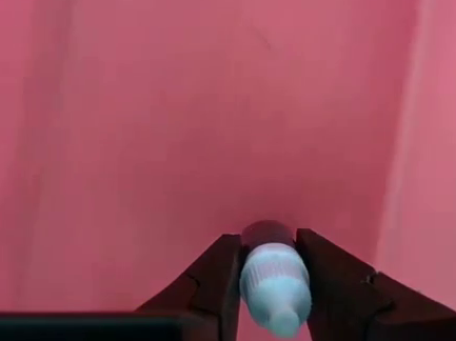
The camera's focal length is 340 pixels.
the white cap overall length (centimeters): 2
the white cap depth from viewpoint (centimeters): 8
